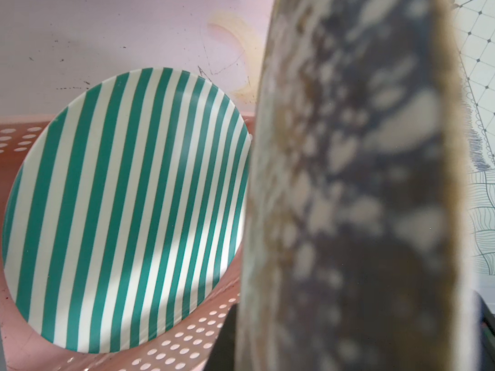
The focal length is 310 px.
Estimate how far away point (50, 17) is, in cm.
30.6
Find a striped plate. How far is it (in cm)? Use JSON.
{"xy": [123, 223], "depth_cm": 26.4}
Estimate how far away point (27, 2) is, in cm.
29.3
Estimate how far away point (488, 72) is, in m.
0.663
